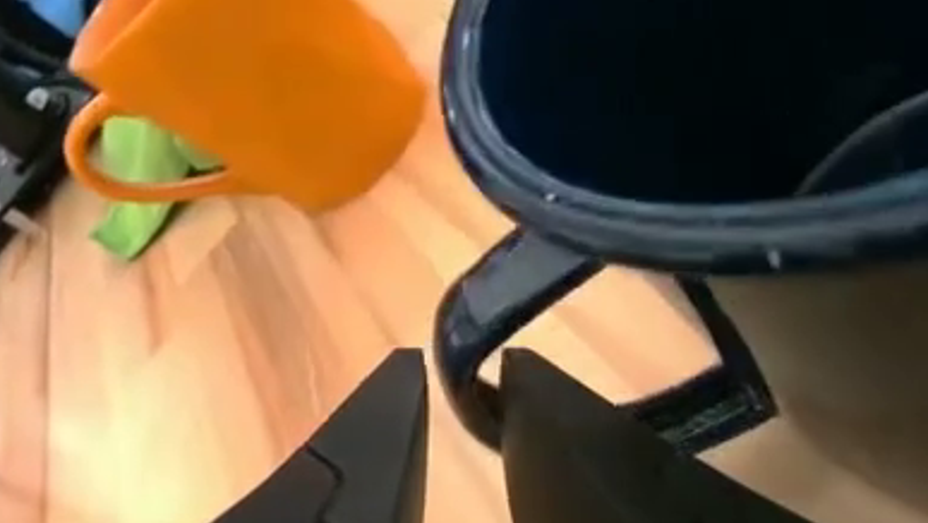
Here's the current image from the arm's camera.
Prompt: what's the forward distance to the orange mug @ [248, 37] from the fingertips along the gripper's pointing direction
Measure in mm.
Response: Close to 146 mm.

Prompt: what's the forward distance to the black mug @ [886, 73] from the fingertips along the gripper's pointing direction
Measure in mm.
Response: Close to 50 mm.

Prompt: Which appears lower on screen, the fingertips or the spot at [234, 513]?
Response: In the camera image, the spot at [234, 513] appears lower than the fingertips.

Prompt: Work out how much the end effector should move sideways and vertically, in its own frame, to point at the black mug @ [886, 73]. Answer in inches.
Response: You'd move 3.1 in right and 1.4 in up.

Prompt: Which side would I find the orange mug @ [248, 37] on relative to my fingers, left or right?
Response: Left for the orange mug @ [248, 37].

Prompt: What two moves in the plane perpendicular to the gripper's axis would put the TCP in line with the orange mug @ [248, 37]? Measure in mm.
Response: Shift 57 mm left and 32 mm up.

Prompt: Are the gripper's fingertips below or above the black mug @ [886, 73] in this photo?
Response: In the photo, the gripper's fingertips are below the black mug @ [886, 73].

